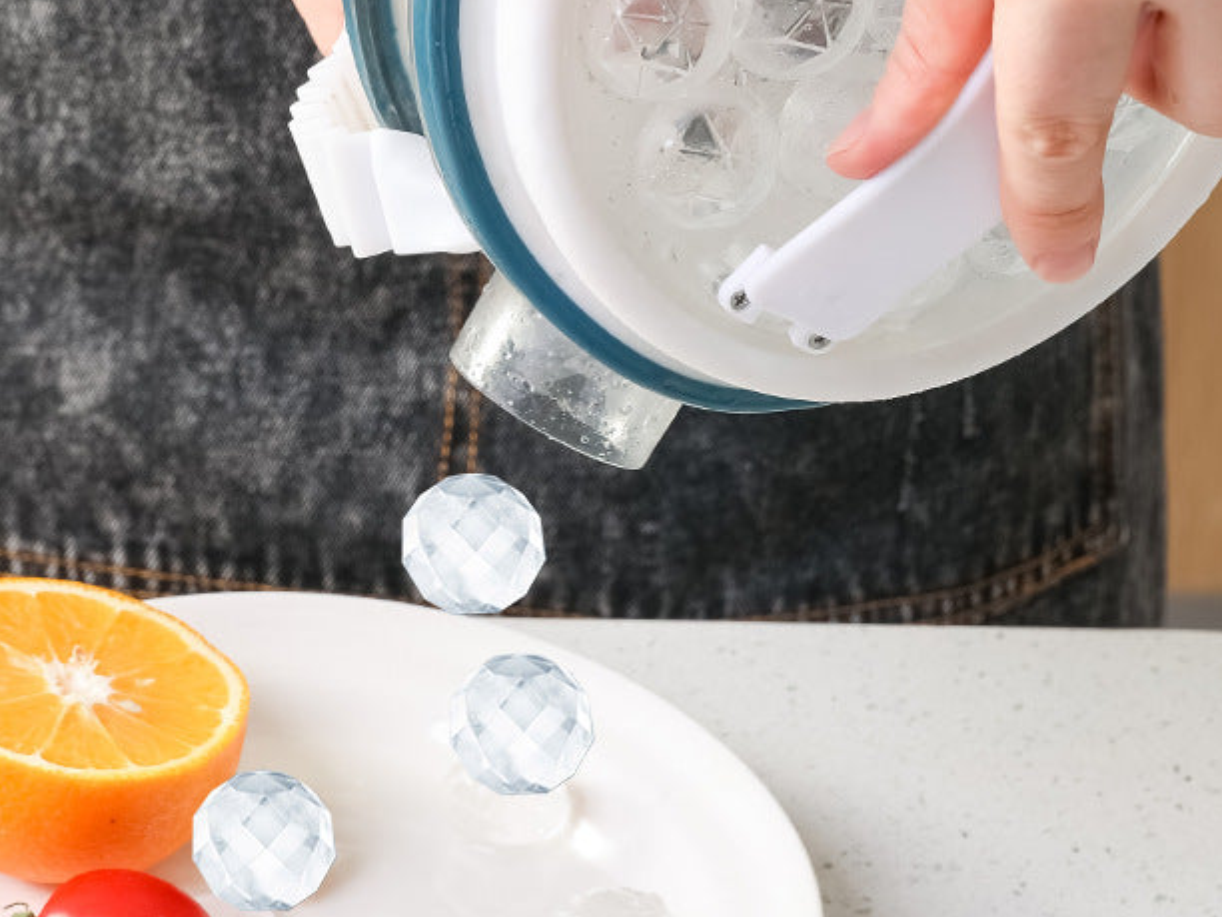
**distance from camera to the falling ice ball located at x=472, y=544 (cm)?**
74.7 centimeters

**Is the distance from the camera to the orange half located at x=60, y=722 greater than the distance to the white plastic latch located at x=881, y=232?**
yes

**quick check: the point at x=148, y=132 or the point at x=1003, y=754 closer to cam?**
the point at x=1003, y=754

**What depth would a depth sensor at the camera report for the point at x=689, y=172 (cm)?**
61.2 centimeters

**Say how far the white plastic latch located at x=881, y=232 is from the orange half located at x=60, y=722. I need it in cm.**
22.5 centimeters

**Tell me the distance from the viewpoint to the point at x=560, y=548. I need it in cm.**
93.8 centimeters

